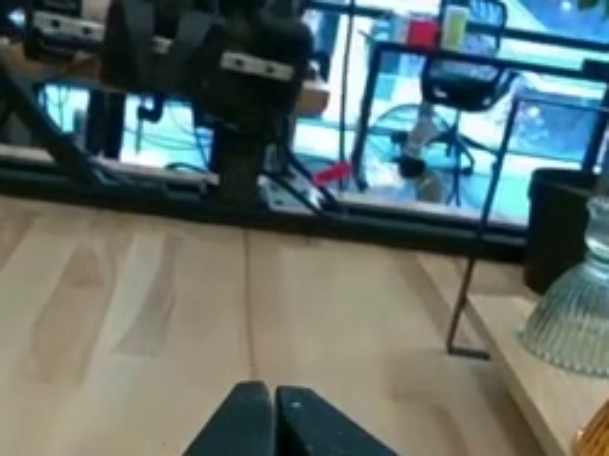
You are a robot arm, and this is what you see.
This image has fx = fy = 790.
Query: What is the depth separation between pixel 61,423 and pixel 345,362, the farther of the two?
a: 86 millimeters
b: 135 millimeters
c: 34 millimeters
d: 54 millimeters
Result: b
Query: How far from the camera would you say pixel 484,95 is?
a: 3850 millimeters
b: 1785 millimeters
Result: a
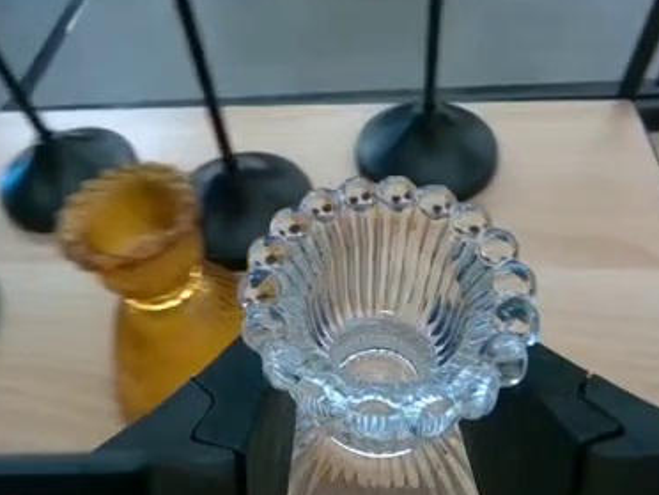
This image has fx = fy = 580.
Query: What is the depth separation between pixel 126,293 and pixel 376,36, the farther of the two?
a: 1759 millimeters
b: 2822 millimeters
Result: a
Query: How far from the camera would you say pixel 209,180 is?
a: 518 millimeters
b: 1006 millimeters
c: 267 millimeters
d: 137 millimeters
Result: c
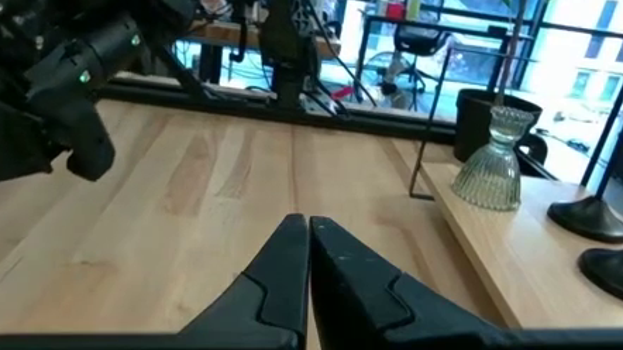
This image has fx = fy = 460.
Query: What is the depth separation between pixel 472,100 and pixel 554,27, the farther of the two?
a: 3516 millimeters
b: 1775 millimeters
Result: a
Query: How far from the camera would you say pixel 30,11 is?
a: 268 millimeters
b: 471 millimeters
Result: a
